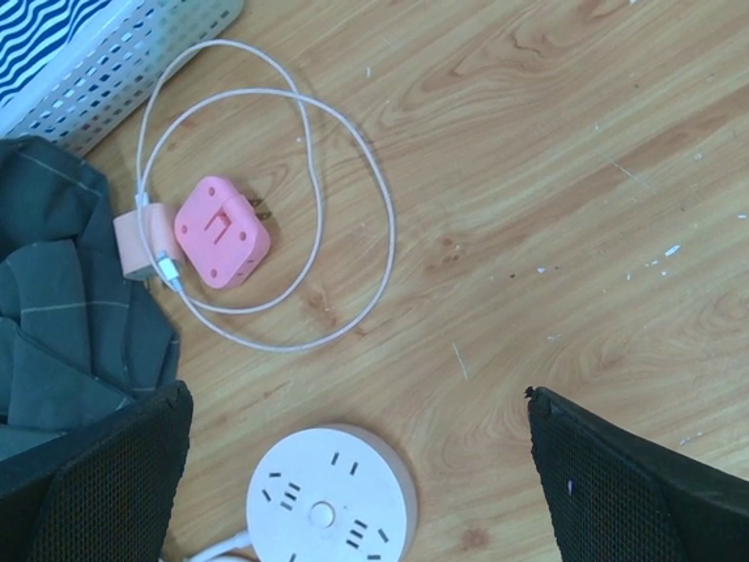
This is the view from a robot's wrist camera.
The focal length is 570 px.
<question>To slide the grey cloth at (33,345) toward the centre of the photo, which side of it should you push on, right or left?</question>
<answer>left</answer>
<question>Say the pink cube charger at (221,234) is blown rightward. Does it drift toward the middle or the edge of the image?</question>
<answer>the middle</answer>
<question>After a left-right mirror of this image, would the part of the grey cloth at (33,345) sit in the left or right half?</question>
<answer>right</answer>
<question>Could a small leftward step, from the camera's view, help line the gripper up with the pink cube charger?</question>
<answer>yes</answer>
